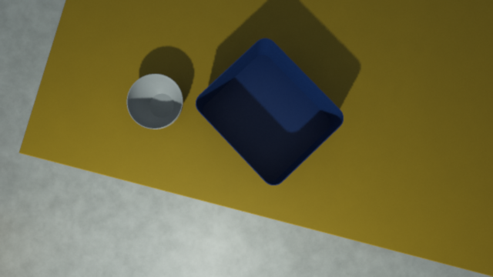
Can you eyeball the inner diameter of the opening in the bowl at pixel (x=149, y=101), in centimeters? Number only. 11.0
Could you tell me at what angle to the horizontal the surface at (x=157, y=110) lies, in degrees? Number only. 0
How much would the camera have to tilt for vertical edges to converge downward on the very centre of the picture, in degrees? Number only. 4
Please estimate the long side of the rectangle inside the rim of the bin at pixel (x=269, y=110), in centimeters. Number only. 22.2
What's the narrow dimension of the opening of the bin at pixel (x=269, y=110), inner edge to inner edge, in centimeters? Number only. 19.2
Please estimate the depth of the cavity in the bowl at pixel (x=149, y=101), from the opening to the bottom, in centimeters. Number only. 5.1
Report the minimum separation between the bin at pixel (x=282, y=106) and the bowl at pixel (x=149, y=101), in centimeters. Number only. 3.2
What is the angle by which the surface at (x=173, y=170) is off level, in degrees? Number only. 0
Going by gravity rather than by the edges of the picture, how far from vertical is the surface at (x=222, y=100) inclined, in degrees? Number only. 90
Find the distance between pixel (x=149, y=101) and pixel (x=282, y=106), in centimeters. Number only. 28.9
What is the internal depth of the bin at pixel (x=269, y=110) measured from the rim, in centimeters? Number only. 9.0
